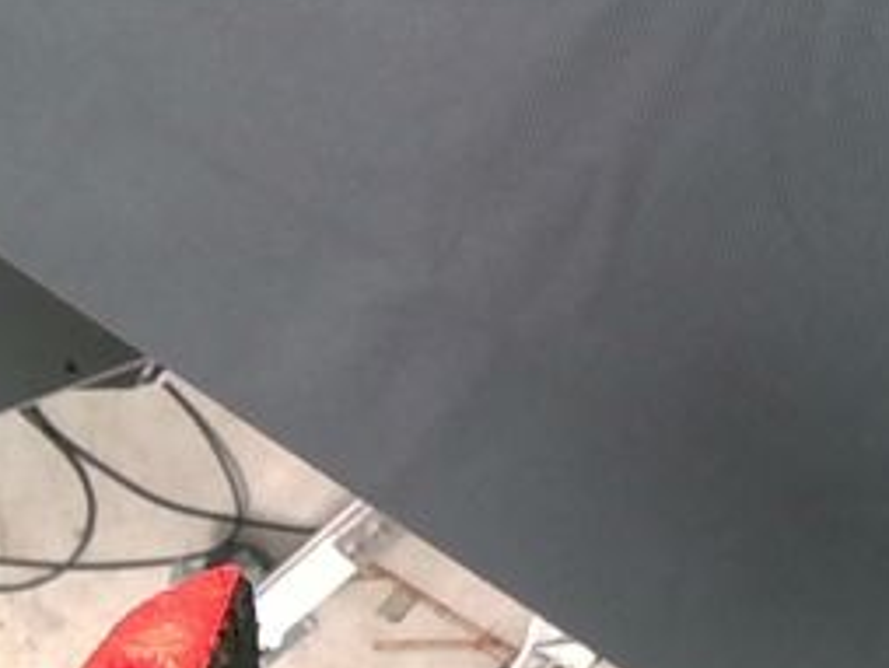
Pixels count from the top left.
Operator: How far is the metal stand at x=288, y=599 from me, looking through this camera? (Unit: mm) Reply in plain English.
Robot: Measured from the camera, the metal stand at x=288, y=599 is 1250 millimetres away.
